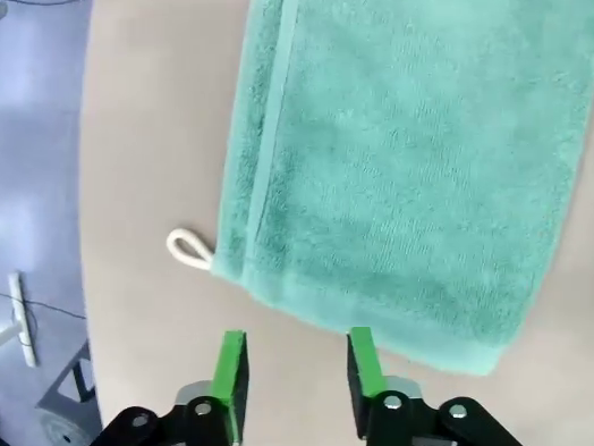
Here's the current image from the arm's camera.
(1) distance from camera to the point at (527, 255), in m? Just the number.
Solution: 0.196
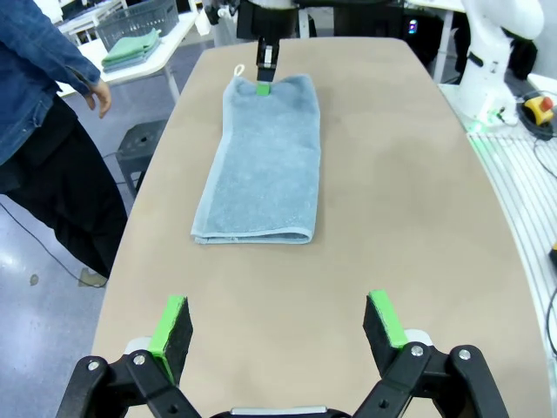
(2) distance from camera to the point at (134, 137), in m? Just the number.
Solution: 1.409
